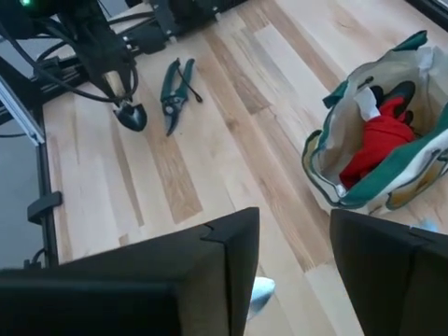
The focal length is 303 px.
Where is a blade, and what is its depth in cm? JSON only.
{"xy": [128, 114], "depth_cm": 46.8}
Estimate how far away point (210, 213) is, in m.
0.439
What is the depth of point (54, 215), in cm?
49.1
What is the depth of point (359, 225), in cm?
8.5
